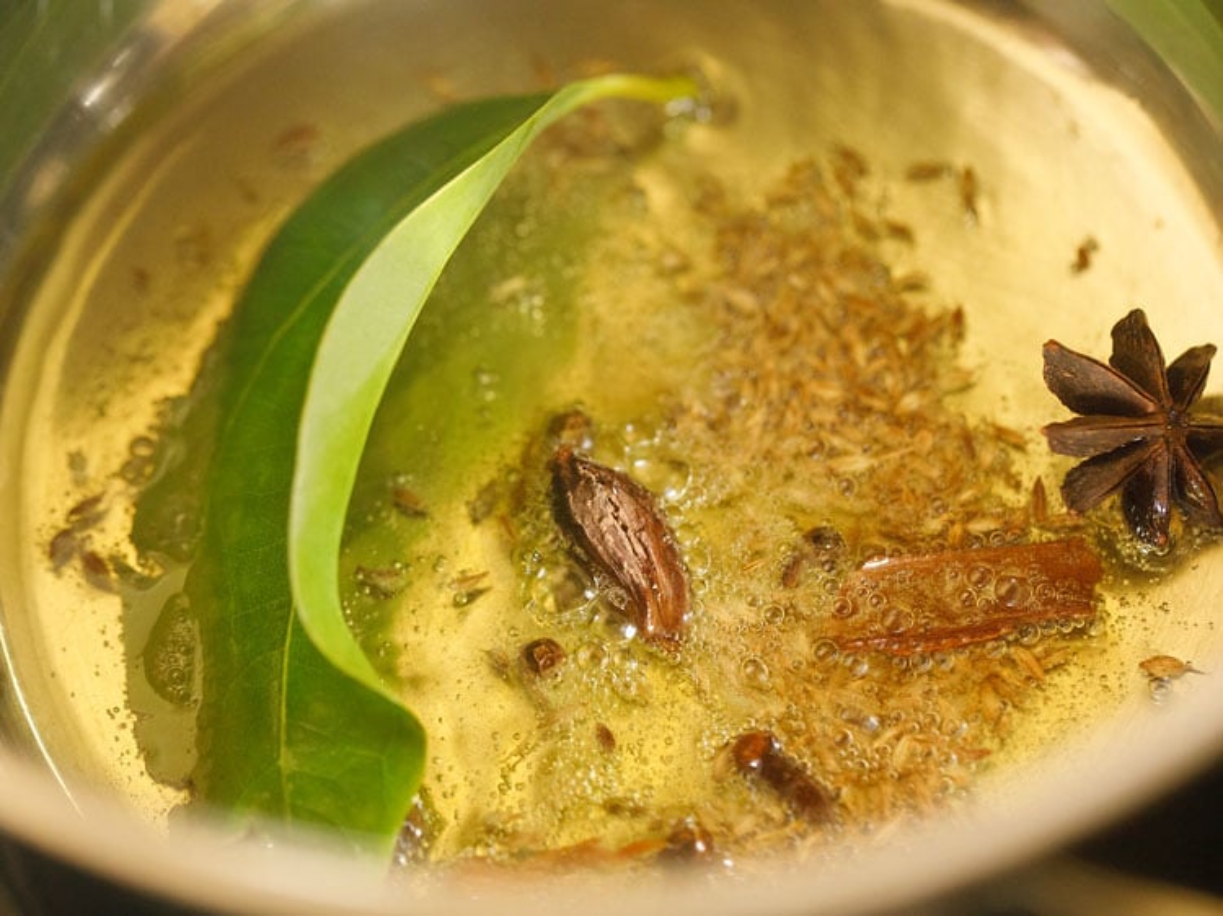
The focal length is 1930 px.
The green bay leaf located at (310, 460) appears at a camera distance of 20.6 cm.
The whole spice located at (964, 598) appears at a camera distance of 22.8 cm.
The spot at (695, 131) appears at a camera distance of 27.5 cm.
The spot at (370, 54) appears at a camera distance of 28.5 cm.
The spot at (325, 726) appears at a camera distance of 21.4 cm.
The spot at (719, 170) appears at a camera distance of 27.1 cm.
